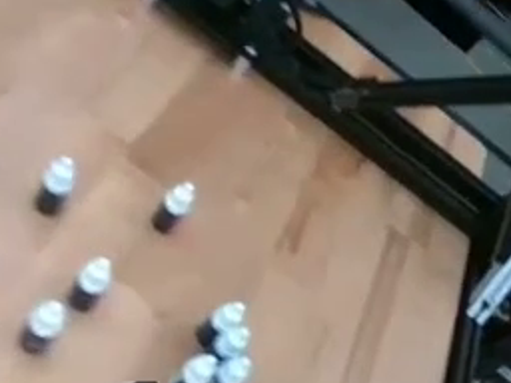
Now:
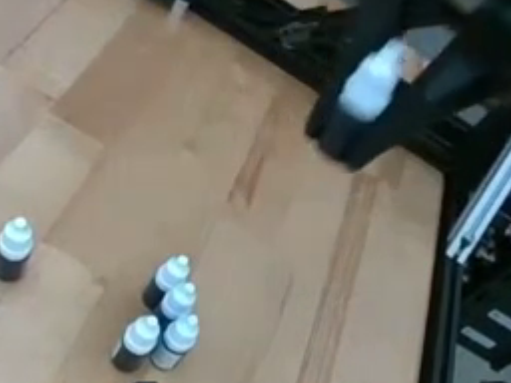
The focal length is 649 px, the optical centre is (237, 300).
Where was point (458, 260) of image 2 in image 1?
[477, 320]
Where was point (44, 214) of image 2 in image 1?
[116, 252]
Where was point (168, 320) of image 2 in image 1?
[222, 359]
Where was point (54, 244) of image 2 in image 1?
[123, 280]
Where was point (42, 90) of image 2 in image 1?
[117, 135]
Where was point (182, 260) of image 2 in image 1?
[238, 306]
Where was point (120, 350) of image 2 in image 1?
[178, 382]
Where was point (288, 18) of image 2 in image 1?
[341, 84]
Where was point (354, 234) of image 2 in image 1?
[385, 290]
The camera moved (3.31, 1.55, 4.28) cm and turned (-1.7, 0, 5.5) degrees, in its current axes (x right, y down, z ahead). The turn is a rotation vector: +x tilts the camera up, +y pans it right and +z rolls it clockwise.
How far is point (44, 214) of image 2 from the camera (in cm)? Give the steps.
In image 1: (116, 252)
Lens distortion: small
With the camera's turn undone = (116, 252) rotated by (1.7, 0, -5.5) degrees = (111, 244)
Disparity in x = 111 - 44 = 67 px
Pixels from centre = 111 - 237 = -126 px
Depth = (focal length * move right - pixels from centre * move ahead) / disparity = (649 * 3.31 - (-126) * 4.28) / 67 = (2148.19 - (-539.28)) / 67 = 2687.47 / 67 = 40.1 cm
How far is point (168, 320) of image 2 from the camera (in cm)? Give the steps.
In image 1: (222, 359)
Lens distortion: small
With the camera's turn undone = (222, 359) rotated by (1.7, 0, -5.5) degrees = (227, 341)
Disparity in x = 227 - 168 = 59 px
Pixels from centre = 227 - 237 = -10 px
Depth = (focal length * move right - pixels from centre * move ahead) / disparity = (649 * 3.31 - (-10) * 4.28) / 59 = (2148.19 - (-42.8)) / 59 = 2190.99 / 59 = 37.1 cm
